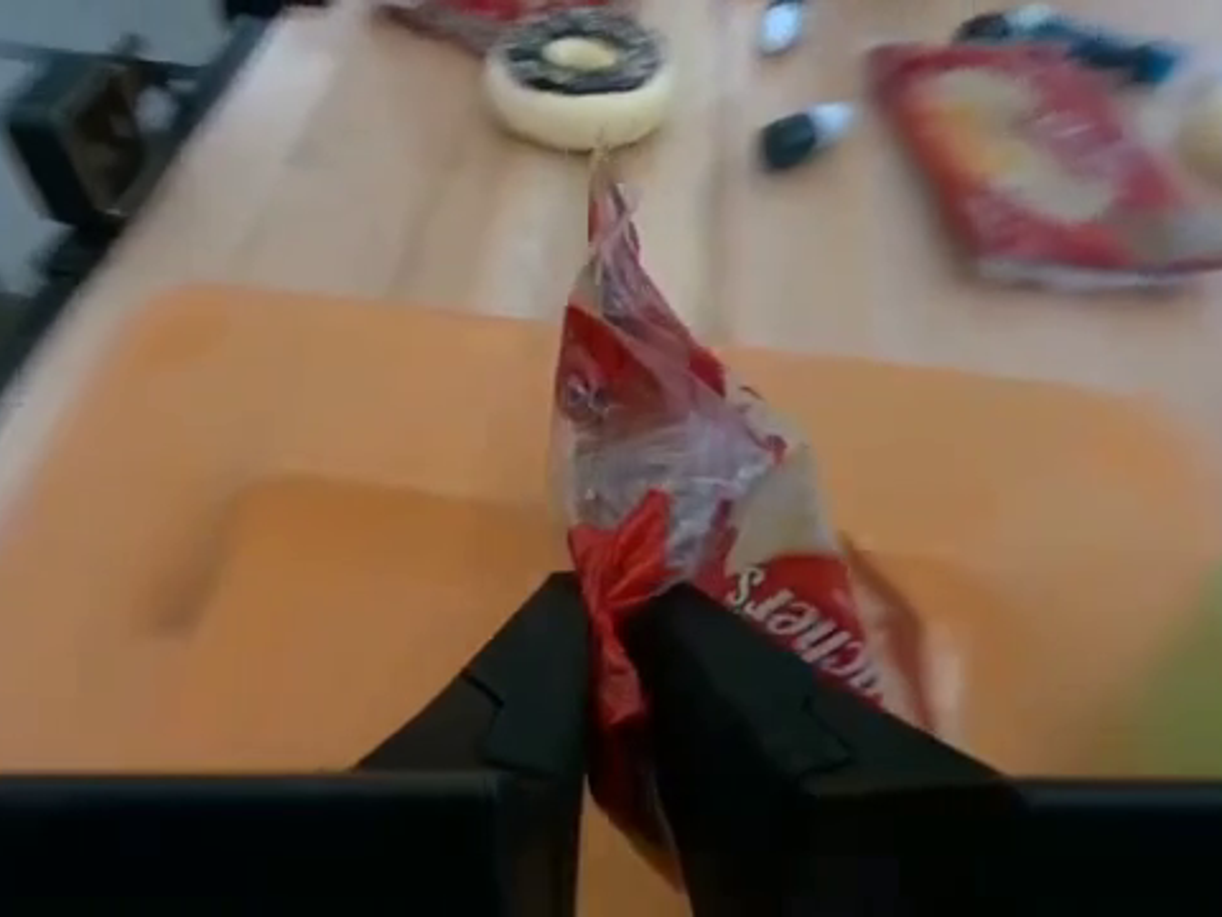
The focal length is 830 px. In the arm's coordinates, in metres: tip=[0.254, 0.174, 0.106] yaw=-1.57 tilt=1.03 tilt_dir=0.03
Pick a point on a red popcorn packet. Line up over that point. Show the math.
Red popcorn packet: at (1067, 212)
Spot straight below the gripper: (611, 602)
Offset right in the picture ~ 0.193 m
Offset up in the picture ~ 0.222 m
Picture right, in the arm's axes = (cos(yaw), sin(yaw)) = (cos(-1.57), sin(-1.57)) = (0.001, -1.000)
Picture up, in the arm's axes = (-sin(yaw), cos(yaw)) = (1.000, 0.001)
Move = offset right * picture right + offset up * picture up = 0.193 * (0.001, -1.000) + 0.222 * (1.000, 0.001) = (0.222, -0.193) m
Target = tip + move = (0.254, 0.174) + (0.222, -0.193) = (0.476, -0.019) m
Distance to move = sqrt(0.222**2 + (-0.193)**2) = 0.294 m
Already lined up (within 0.02 m)? 0.294 >= 0.02, so no
